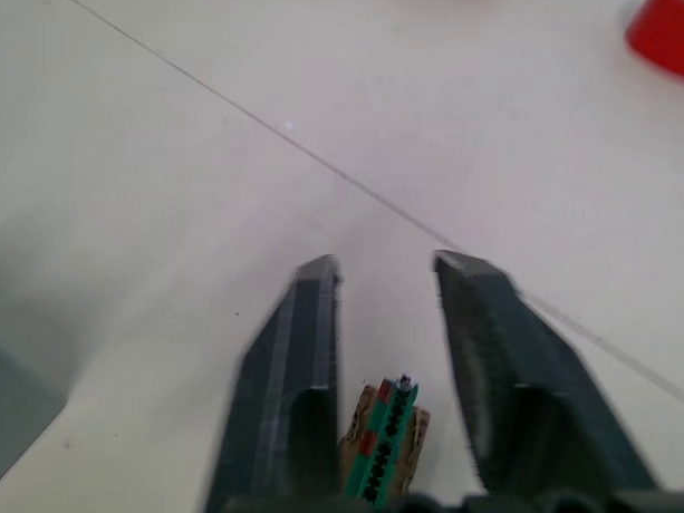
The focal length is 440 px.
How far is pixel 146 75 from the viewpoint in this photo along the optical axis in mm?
256

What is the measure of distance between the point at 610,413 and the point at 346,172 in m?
0.179

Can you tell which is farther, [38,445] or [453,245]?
[453,245]

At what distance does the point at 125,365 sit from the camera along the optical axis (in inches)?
6.10

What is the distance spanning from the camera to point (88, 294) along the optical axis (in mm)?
169

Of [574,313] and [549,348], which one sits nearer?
[549,348]

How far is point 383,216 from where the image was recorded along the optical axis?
0.208 meters

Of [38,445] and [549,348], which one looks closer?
[549,348]

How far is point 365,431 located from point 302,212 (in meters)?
0.106

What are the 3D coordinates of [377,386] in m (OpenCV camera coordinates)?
(0.012, 0.044, 0.148)

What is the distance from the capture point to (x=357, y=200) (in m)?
0.214

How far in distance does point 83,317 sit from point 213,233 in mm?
61

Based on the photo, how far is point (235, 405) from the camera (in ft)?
0.206

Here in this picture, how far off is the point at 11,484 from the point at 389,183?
18.9 cm

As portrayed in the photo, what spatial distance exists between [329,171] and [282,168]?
24mm

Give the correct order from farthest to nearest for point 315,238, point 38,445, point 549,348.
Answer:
point 315,238 > point 38,445 > point 549,348

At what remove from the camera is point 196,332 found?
0.164m

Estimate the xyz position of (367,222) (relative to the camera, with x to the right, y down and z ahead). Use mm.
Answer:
(12, -16, 205)

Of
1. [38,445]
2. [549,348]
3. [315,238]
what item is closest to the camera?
[549,348]

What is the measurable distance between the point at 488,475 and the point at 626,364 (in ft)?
0.456

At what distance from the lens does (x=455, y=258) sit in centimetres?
9.1

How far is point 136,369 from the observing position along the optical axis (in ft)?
0.505

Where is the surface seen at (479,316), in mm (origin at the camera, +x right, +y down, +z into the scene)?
(23, 10, 73)
